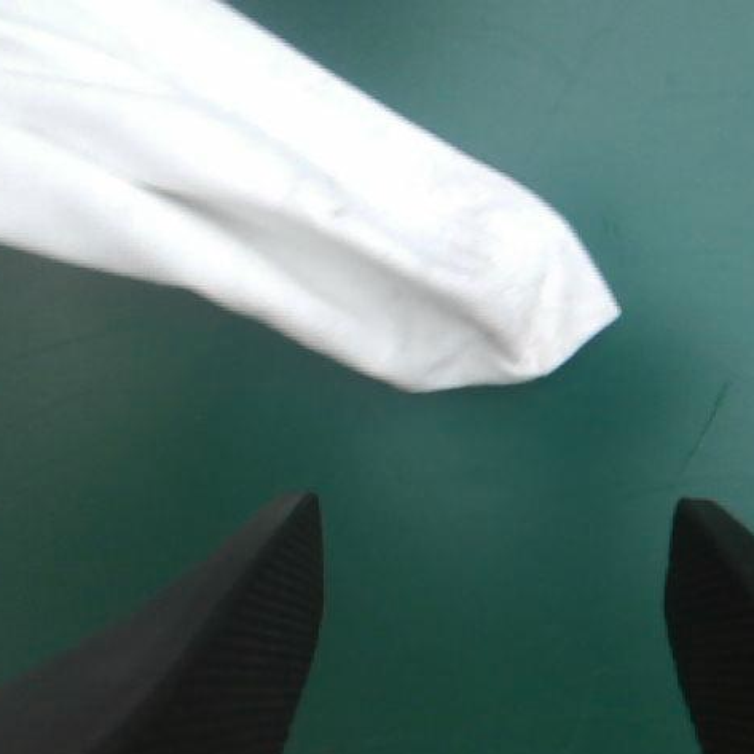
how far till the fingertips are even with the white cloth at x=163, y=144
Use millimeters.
approximately 110 millimeters
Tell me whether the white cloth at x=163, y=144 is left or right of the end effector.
left
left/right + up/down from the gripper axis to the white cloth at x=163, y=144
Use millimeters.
86 millimeters to the left / 49 millimeters up
